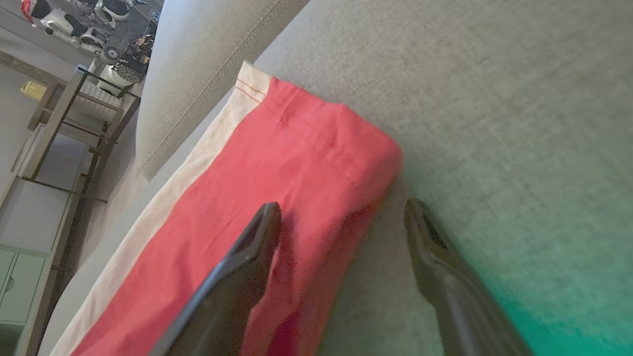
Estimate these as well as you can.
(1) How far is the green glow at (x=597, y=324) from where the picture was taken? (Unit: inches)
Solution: 2.3
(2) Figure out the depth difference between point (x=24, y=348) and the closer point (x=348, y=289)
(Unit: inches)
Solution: 60.5
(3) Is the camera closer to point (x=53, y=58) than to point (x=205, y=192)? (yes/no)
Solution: No
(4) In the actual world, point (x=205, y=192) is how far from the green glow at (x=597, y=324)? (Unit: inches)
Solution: 6.7
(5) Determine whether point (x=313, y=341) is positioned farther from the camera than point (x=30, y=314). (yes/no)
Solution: No
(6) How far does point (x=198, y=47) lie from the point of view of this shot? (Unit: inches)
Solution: 18.9
